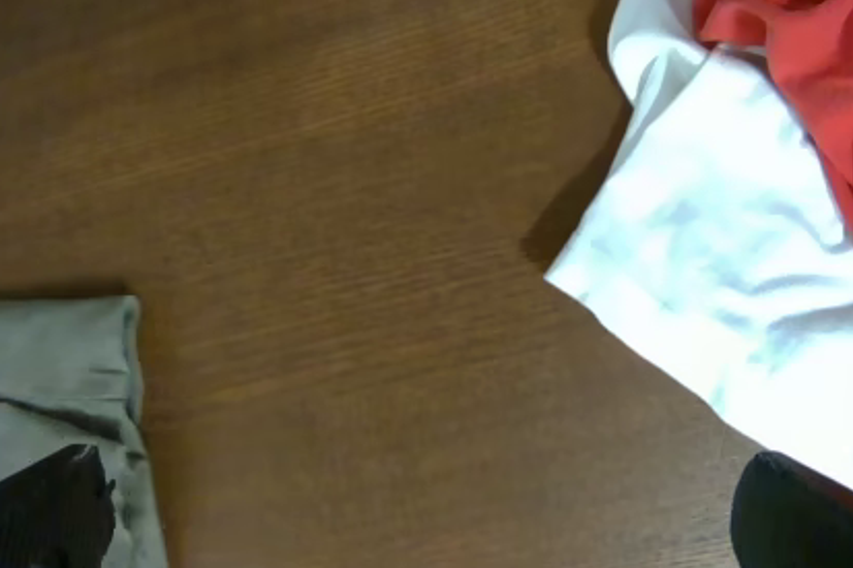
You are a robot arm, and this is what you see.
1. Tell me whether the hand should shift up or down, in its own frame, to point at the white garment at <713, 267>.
down
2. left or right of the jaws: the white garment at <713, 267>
right
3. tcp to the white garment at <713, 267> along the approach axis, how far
138 mm
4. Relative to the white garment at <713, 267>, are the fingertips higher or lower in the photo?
lower
